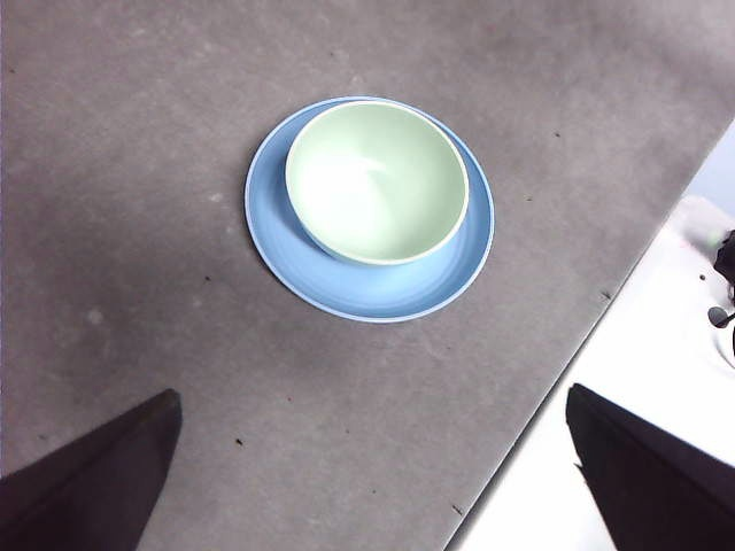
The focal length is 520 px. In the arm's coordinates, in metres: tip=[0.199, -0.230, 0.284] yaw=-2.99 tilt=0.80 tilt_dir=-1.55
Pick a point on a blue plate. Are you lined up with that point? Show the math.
Blue plate: pixel (356, 292)
Where the gripper would land if lowered straight down: (329, 478)
Offset right in the image ≈ 0.017 m
Offset up in the image ≈ 0.135 m
Image right, in the arm's axes = (cos(yaw), sin(yaw)) = (cos(-2.99), sin(-2.99)) = (-0.989, -0.151)
Image up, in the arm's axes = (-sin(yaw), cos(yaw)) = (0.151, -0.989)
Move = offset right × image right + offset up × image up = 0.017 × (-0.989, -0.151) + 0.135 × (0.151, -0.989) = (0.004, -0.136) m
Goal = tip + move = (0.199, -0.230) + (0.004, -0.136) = (0.203, -0.366) m
Distance to move = √(0.004² + (-0.136)²) = 0.136 m
Lined up (within 0.02 m)? 0.136 ≥ 0.02, so no
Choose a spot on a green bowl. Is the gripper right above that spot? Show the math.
Green bowl: pixel (379, 186)
Where the gripper would land if lowered straight down: (329, 478)
Offset right in the image ≈ 0.034 m
Offset up in the image ≈ 0.229 m
Image right, in the arm's axes = (cos(yaw), sin(yaw)) = (cos(-2.99), sin(-2.99)) = (-0.989, -0.151)
Image up, in the arm's axes = (-sin(yaw), cos(yaw)) = (0.151, -0.989)
Move = offset right × image right + offset up × image up = 0.034 × (-0.989, -0.151) + 0.229 × (0.151, -0.989) = (0.001, -0.232) m
Goal = tip + move = (0.199, -0.230) + (0.001, -0.232) = (0.200, -0.462) m
Distance to move = √(0.001² + (-0.232)²) = 0.232 m
Lined up (within 0.02 m)? 0.232 ≥ 0.02, so no
